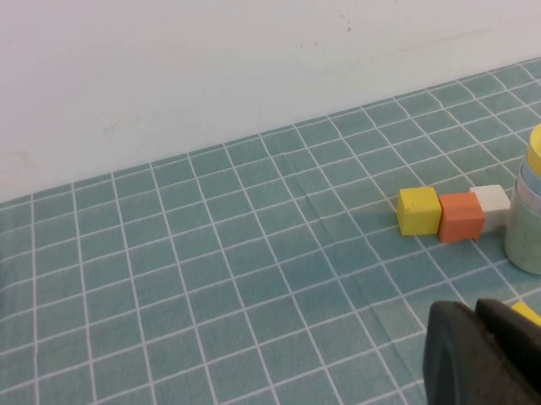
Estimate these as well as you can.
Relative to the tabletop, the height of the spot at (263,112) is three centimetres.
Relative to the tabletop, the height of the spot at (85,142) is five centimetres.
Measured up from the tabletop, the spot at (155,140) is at three centimetres.
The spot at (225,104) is five centimetres above the tabletop.
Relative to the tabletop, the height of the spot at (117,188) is zero centimetres.
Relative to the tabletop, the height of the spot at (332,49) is nine centimetres.
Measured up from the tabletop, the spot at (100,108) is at nine centimetres.
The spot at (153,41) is fifteen centimetres above the tabletop.
